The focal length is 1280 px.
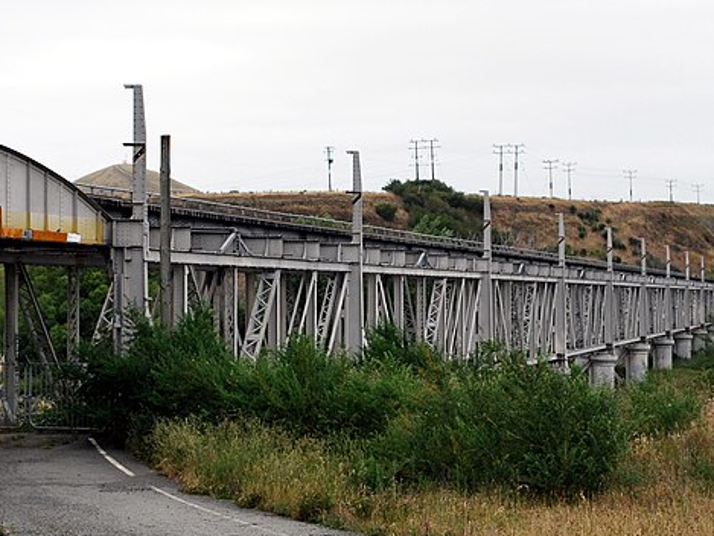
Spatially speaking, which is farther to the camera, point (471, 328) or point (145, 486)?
point (471, 328)

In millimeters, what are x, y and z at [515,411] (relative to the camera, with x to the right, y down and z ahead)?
(2335, 2126, 19032)

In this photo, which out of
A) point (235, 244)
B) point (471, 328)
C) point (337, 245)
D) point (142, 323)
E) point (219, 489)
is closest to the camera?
point (219, 489)

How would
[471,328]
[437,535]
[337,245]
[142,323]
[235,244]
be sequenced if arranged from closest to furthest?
[437,535] → [142,323] → [235,244] → [337,245] → [471,328]

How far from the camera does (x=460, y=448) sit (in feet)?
63.2

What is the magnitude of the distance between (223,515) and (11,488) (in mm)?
4525

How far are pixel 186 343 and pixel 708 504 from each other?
12451 millimetres

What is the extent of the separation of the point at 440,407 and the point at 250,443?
123 inches

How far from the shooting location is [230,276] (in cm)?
3666

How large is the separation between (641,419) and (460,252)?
125ft

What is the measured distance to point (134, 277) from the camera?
29889mm

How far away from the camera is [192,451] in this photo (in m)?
21.4

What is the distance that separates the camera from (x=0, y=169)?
28.0 m

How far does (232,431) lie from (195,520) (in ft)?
16.0

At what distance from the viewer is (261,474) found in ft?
61.8

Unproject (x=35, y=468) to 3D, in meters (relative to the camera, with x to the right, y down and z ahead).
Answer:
(-5.85, 3.65, 23.04)

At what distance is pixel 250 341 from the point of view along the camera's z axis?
106ft

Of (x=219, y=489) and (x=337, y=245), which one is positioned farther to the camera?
(x=337, y=245)

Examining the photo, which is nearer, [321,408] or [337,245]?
[321,408]

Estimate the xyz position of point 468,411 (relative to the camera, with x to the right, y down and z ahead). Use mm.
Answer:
(1695, 2200, 19660)

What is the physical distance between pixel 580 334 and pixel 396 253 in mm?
37517

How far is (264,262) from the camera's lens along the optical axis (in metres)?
32.5

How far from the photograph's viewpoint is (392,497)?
58.1 feet
